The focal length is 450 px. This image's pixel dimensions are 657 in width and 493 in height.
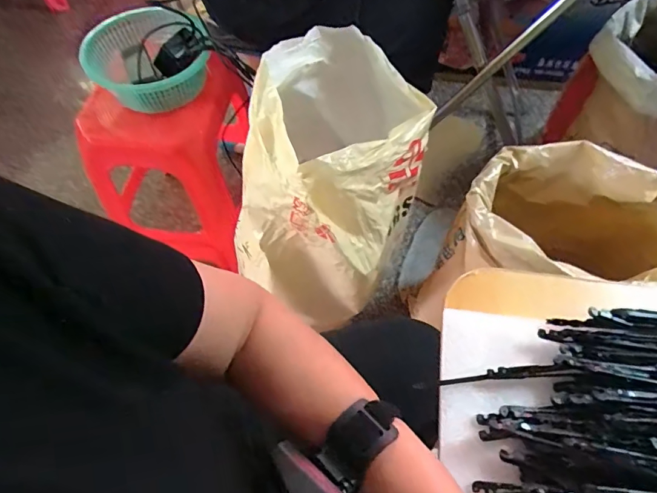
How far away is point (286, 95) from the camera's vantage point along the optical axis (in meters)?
0.838

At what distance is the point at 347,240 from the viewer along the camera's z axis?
2.306ft

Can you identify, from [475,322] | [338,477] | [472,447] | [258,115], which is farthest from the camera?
[258,115]

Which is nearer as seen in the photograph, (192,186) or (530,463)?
(530,463)

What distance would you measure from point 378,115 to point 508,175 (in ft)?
0.960

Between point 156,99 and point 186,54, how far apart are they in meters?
0.110

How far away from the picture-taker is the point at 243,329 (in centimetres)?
35.7

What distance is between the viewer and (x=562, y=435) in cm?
31.5

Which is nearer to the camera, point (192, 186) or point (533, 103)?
point (192, 186)

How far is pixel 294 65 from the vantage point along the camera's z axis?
78.8 cm

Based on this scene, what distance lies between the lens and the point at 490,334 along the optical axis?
379 millimetres

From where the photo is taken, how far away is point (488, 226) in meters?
0.696

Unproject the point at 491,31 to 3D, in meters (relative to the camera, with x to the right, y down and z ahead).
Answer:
(0.572, -0.755, 1.564)

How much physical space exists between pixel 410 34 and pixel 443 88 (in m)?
0.687

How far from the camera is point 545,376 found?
352 mm

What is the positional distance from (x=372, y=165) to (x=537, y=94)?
121.4 centimetres

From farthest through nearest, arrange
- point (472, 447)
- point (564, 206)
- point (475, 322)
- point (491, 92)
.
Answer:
point (491, 92)
point (564, 206)
point (475, 322)
point (472, 447)

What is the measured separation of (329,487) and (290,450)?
0.125ft

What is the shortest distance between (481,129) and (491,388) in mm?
1228

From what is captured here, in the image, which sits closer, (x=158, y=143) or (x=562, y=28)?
(x=158, y=143)

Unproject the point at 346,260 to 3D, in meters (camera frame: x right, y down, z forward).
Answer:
(0.029, 0.022, 0.708)

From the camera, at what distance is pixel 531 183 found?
0.804 metres

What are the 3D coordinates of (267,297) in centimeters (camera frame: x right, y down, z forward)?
(-5.0, 4.2, 36.7)
